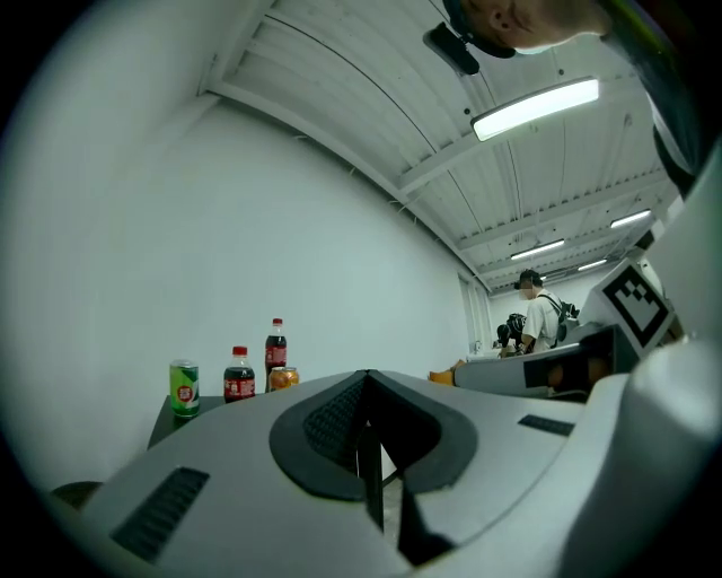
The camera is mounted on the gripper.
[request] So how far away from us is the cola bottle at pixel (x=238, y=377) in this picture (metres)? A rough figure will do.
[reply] Roughly 0.25 m from the viewpoint.
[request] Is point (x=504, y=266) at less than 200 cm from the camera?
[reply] no
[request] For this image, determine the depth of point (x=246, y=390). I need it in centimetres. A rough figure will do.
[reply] Somewhere near 25 cm.
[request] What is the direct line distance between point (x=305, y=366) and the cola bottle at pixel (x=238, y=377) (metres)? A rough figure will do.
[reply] Straight line: 0.56 m.
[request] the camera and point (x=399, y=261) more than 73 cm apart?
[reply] yes
